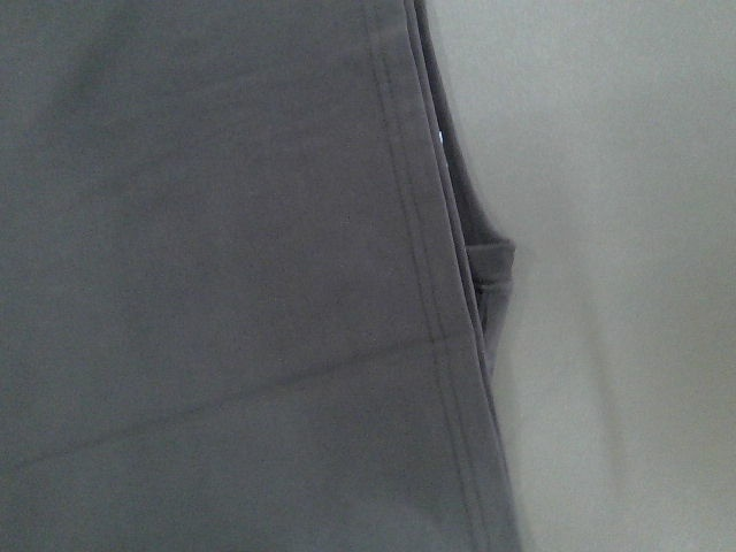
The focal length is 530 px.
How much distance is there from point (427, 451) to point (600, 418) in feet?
0.265

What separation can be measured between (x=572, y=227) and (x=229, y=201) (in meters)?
0.166

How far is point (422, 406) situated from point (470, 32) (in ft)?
0.590

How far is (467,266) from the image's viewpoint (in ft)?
0.810

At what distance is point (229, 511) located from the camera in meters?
0.263

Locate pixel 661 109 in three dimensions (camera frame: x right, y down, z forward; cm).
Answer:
(13.4, -7.5, 24.2)

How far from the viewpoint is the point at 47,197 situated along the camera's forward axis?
281mm

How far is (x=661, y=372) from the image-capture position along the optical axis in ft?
0.787

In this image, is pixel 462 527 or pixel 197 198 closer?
pixel 462 527

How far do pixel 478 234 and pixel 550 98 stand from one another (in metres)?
0.072

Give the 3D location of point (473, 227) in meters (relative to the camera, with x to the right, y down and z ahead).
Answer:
(0.049, -0.022, 0.249)

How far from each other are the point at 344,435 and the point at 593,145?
17.9 centimetres

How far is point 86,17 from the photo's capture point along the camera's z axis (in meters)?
0.280

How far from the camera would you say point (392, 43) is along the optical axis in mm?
257

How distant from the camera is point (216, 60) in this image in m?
0.270

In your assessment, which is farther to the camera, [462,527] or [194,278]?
[194,278]

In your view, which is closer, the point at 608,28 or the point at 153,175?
the point at 608,28

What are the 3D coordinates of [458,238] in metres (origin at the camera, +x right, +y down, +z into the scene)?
(0.041, -0.017, 0.248)

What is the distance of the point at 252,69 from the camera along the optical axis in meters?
0.267

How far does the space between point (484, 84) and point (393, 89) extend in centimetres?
4.3

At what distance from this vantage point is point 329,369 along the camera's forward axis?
0.840 ft
